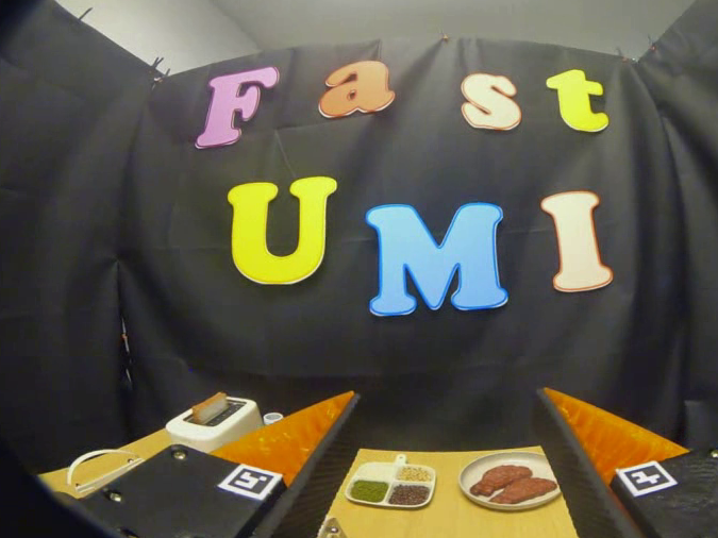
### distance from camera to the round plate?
469mm

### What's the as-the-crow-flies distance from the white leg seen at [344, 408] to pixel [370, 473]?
not in view

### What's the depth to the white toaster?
547mm

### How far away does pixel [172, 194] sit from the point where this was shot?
914mm

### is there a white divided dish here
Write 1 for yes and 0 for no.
1

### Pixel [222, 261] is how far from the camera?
884mm

